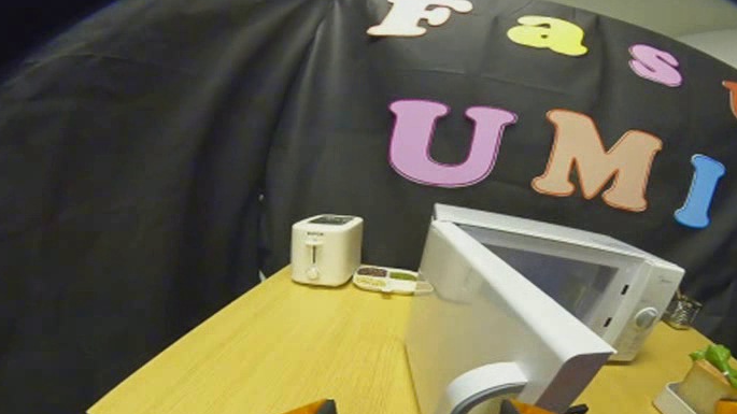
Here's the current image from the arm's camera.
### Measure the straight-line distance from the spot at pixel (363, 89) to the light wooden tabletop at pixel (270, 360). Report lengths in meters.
0.718 meters

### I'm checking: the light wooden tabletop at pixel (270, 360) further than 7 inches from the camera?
yep

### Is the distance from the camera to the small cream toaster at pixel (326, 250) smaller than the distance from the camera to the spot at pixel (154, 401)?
nope

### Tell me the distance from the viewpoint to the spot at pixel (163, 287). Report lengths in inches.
24.9 inches

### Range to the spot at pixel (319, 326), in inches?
20.7 inches

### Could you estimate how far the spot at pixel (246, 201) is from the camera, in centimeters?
87.1 centimeters

